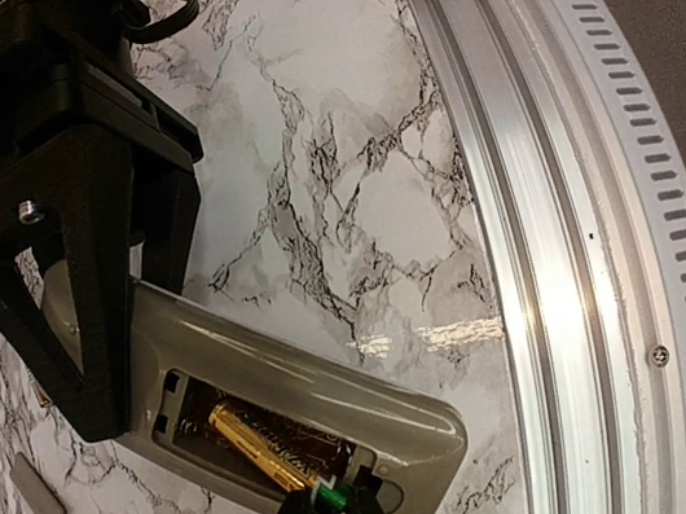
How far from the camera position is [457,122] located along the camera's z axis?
0.210 metres

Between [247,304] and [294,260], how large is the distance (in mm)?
31

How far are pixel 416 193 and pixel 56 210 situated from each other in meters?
0.157

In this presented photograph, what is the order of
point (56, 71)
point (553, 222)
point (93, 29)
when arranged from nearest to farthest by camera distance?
point (56, 71) < point (93, 29) < point (553, 222)

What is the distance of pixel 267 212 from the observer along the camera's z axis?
0.703ft

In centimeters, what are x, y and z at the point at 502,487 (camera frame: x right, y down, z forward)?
(7.3, 10.3, 16.9)

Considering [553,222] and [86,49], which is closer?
[86,49]

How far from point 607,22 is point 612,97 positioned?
0.195 feet

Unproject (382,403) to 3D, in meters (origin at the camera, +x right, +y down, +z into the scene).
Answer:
(0.010, 0.034, 0.099)

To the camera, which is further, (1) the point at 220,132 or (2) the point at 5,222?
(1) the point at 220,132

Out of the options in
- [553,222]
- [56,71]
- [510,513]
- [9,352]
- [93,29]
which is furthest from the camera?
[9,352]

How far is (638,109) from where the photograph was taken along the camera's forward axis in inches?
7.75

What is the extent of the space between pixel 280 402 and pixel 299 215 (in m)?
0.125

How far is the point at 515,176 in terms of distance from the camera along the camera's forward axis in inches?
7.88

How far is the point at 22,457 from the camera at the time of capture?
204 millimetres

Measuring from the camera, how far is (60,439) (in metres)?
0.205

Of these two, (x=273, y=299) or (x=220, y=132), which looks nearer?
(x=273, y=299)

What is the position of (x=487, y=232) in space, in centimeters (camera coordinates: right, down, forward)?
(6.7, -1.2, 19.6)

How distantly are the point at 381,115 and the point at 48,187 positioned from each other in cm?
16.7

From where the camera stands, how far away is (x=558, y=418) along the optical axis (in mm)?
173

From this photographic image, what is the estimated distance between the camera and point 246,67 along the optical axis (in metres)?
0.237

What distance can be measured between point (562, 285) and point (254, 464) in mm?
155

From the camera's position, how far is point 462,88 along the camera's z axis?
0.214m
